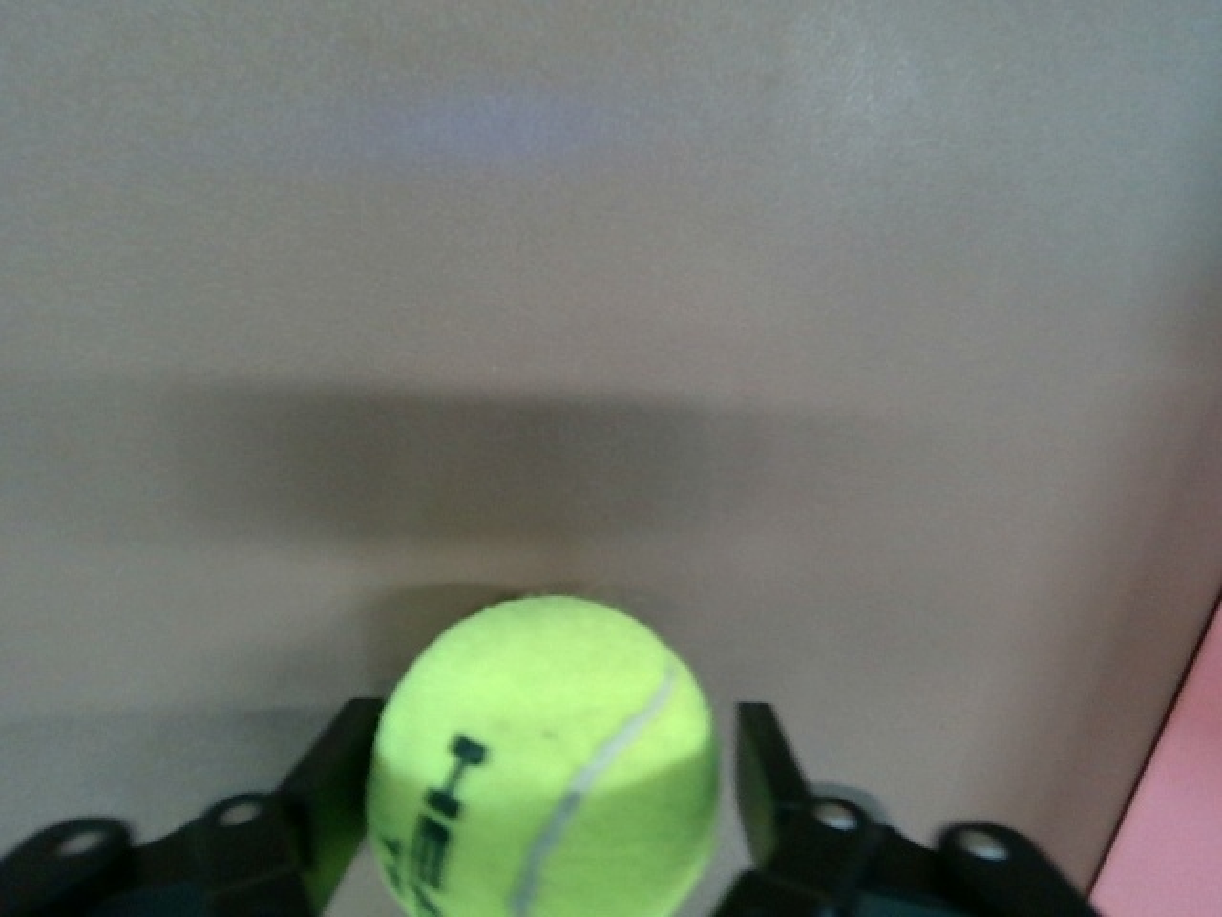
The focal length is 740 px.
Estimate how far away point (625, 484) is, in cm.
16.5
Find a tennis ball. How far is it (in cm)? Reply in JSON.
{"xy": [545, 765], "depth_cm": 11.9}
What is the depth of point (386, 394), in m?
0.140
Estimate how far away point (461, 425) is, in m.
0.147
